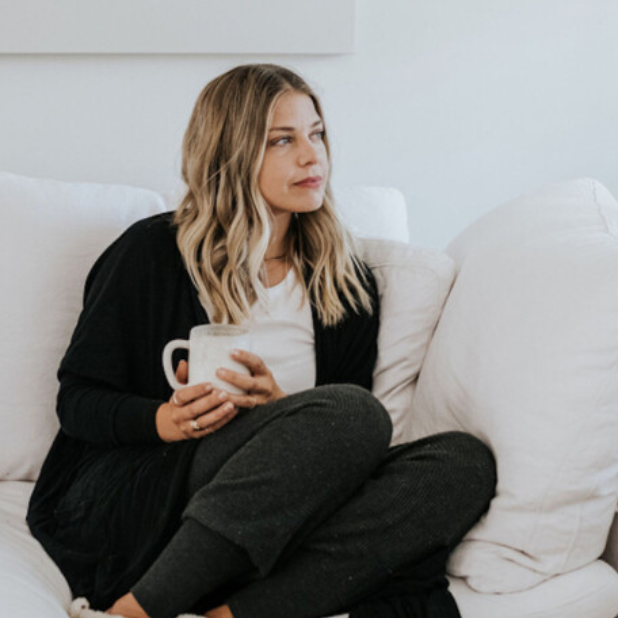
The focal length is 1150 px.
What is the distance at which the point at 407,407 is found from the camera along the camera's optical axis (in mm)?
1912

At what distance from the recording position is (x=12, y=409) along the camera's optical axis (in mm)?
1938

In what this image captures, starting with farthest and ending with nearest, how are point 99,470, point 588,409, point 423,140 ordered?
point 423,140
point 99,470
point 588,409

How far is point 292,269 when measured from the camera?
6.37 feet

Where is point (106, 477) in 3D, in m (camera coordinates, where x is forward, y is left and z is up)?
(1.73, 0.31, -0.26)

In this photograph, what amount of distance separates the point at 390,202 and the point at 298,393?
718mm

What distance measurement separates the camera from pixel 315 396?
5.16ft

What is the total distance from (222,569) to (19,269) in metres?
0.74

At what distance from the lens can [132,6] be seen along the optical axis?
88.4 inches

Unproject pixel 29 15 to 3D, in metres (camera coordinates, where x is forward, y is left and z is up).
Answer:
(2.20, 0.54, 0.57)

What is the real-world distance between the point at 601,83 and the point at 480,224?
709 mm

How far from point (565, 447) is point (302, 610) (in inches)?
15.6

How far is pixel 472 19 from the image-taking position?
2.45 metres

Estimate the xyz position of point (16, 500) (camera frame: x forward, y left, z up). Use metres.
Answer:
(1.87, 0.48, -0.32)

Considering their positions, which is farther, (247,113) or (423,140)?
(423,140)

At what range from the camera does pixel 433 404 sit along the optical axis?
181cm

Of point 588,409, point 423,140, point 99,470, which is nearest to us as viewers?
point 588,409

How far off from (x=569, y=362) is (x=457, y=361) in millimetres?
273

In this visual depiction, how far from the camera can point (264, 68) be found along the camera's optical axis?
1.90 metres

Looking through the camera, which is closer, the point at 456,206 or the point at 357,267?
the point at 357,267

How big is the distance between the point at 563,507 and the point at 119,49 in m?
1.28

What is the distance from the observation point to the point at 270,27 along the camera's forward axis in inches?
91.1
